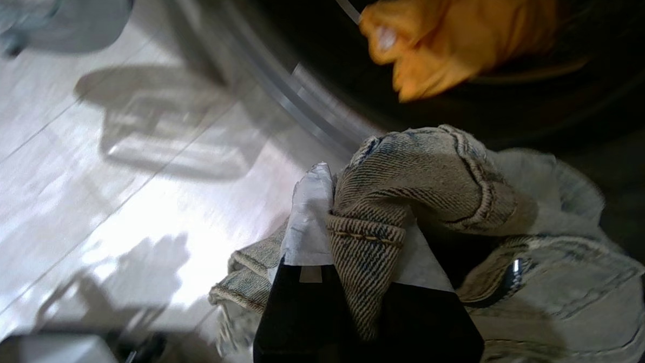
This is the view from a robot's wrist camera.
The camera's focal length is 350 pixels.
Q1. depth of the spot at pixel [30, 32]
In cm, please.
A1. 49.1 cm

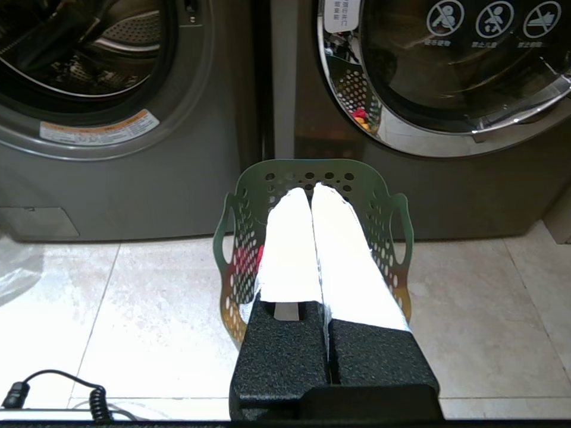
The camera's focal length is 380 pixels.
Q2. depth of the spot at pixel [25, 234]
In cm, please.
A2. 95.9 cm

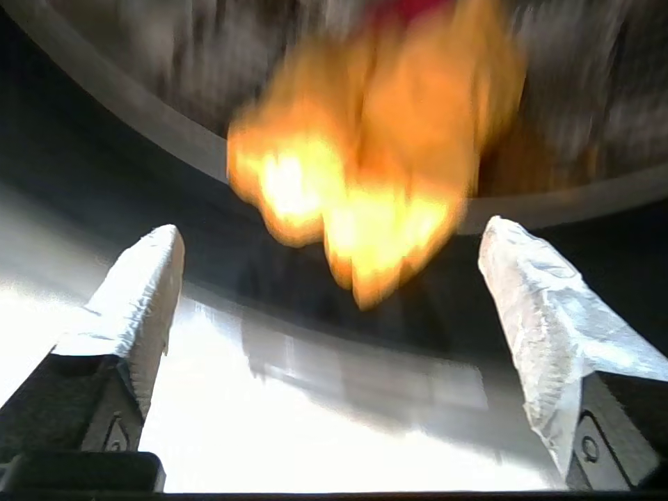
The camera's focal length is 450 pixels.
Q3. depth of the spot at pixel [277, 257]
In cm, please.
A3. 28.6 cm

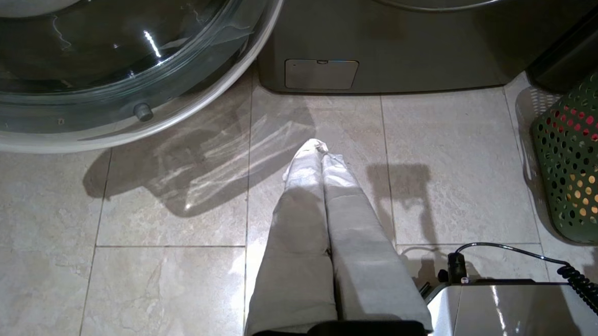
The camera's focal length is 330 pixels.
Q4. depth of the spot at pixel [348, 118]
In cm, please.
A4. 85.3 cm

